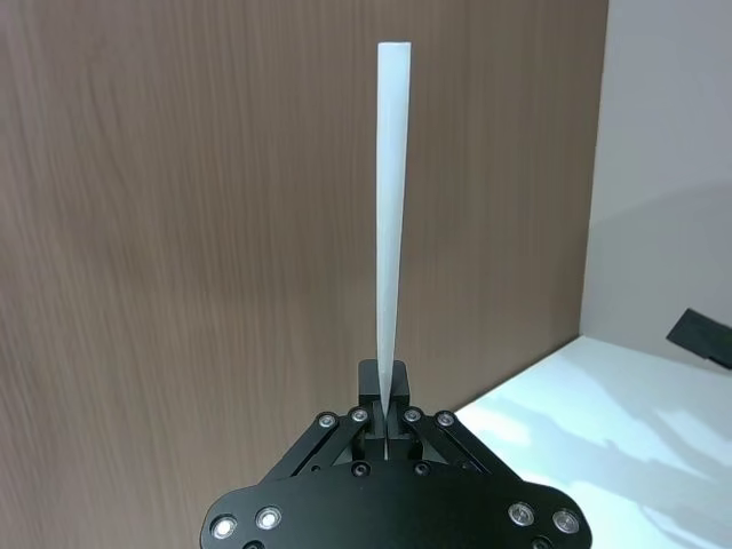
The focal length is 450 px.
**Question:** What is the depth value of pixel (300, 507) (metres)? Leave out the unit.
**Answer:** 0.109

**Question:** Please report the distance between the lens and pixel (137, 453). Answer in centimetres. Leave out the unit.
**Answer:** 30.8

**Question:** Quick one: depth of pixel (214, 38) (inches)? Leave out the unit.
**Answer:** 11.4

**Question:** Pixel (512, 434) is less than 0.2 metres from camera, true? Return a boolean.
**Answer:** False

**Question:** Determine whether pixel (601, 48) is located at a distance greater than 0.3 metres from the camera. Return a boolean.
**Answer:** True

